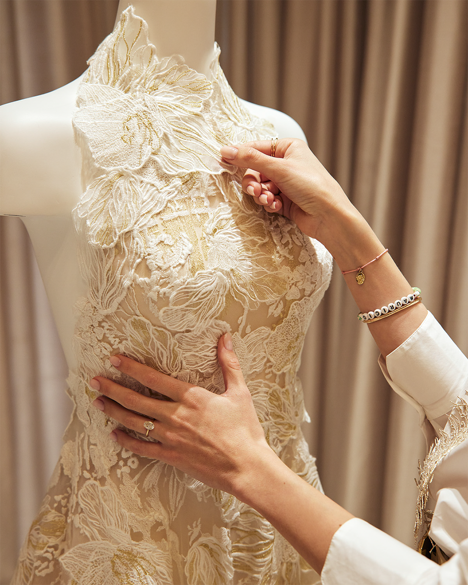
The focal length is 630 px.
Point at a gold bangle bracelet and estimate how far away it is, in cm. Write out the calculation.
Location: (393, 312)
Edges: (365, 323), (422, 299)
Apparent size = √((422 - 365)² + (323 - 299)²) = 62 px
Actual size ≈ 5.7 cm
Distance from the camera = focal length · actual size / apparent size = 630 · 5.7 / 62 = 57.9 cm
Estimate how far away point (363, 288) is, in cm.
59.1
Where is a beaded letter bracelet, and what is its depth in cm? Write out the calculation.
Location: (391, 307)
Edges: (359, 320), (420, 294)
Apparent size = √((420 - 359)² + (320 - 294)²) = 66 px
Actual size ≈ 6.1 cm
Distance from the camera = focal length · actual size / apparent size = 630 · 6.1 / 66 = 58.2 cm
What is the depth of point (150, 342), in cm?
53.2
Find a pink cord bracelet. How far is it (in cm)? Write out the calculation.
Location: (359, 270)
Edges: (342, 274), (388, 250)
Apparent size = √((388 - 342)² + (274 - 250)²) = 52 px
Actual size ≈ 4.9 cm
Distance from the camera = focal length · actual size / apparent size = 630 · 4.9 / 52 = 59.4 cm
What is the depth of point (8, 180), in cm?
51.8
